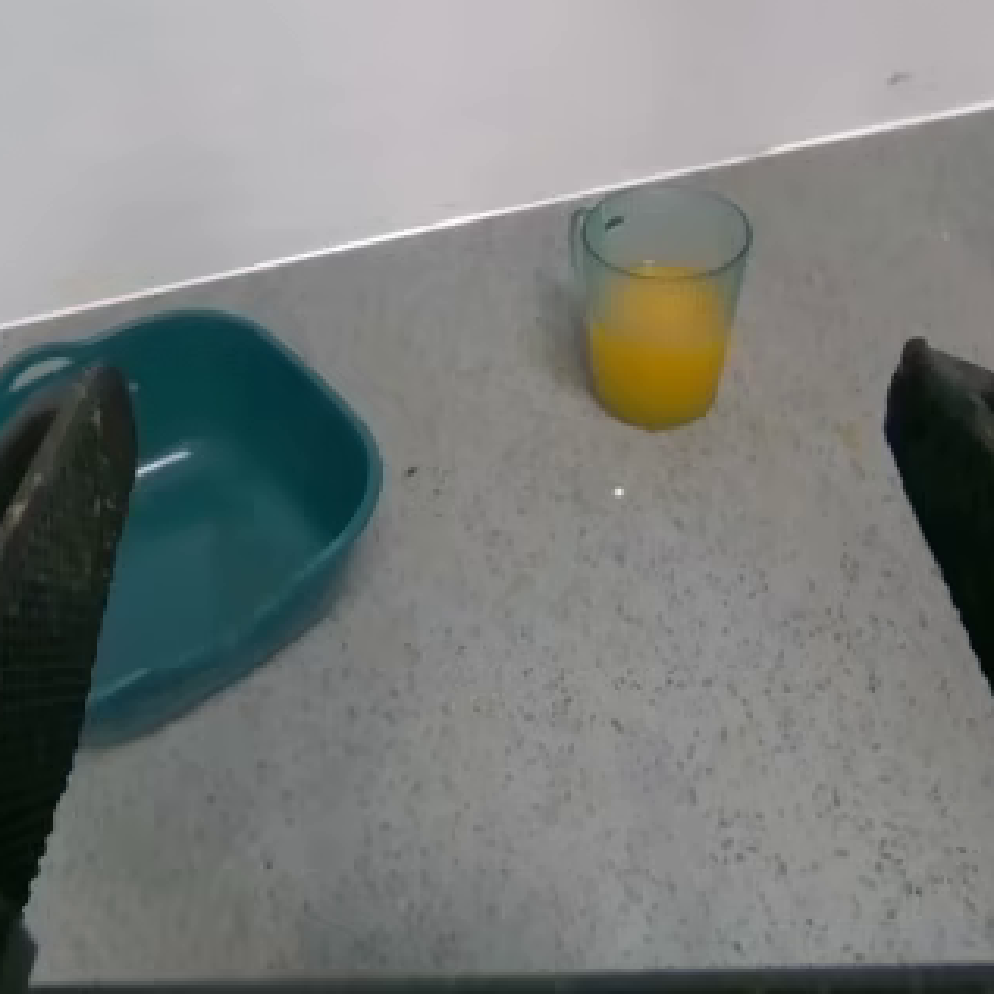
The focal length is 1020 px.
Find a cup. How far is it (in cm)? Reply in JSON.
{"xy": [660, 305], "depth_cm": 49.4}
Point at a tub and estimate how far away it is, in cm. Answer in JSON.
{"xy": [230, 509], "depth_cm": 54.6}
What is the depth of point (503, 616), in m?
0.484
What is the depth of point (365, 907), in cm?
39.4
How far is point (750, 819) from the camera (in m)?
0.404
